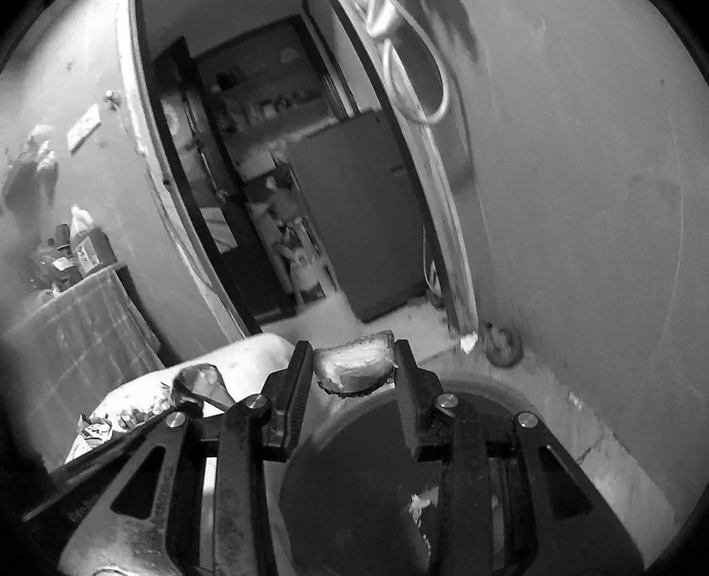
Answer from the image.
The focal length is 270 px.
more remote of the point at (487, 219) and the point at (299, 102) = The point at (299, 102)
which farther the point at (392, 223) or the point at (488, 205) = The point at (392, 223)
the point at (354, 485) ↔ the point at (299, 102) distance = 2071 mm
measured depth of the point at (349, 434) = 304 mm
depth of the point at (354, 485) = 283 mm
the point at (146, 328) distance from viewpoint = 629 mm
